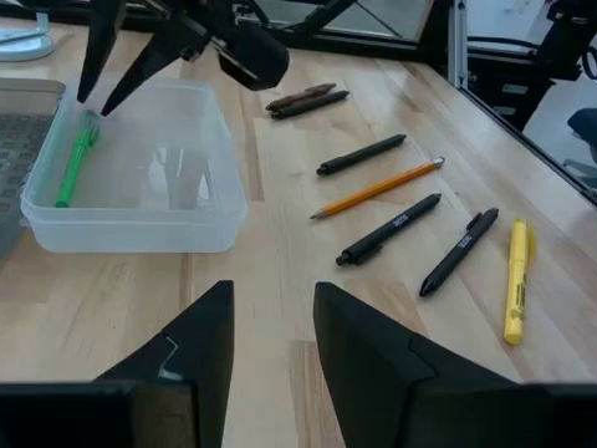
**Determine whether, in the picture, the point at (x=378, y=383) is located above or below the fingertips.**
In the picture, the point at (x=378, y=383) is below the fingertips.

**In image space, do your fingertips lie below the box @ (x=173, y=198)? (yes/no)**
Yes.

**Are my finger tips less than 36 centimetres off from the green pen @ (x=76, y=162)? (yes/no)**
yes

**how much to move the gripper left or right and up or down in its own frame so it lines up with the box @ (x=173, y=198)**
It's 6.3 centimetres left and 3.2 centimetres down.

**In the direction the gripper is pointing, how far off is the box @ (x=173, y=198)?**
About 21.1 centimetres along the axis.

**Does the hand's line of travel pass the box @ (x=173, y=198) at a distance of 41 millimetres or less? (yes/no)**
no

